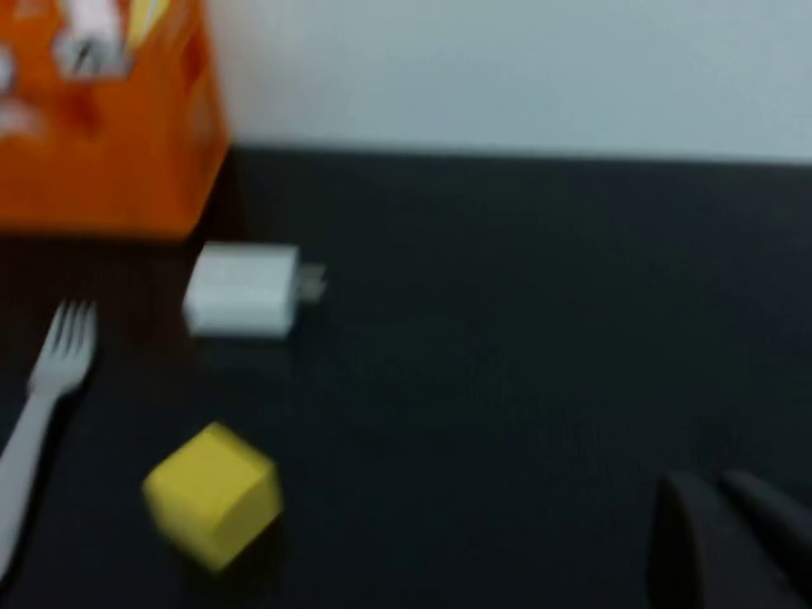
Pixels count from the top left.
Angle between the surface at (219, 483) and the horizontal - 1 deg
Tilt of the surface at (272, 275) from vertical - 88 deg
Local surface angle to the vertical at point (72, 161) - 4 deg
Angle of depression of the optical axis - 41 deg
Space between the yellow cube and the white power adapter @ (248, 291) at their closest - 61 mm
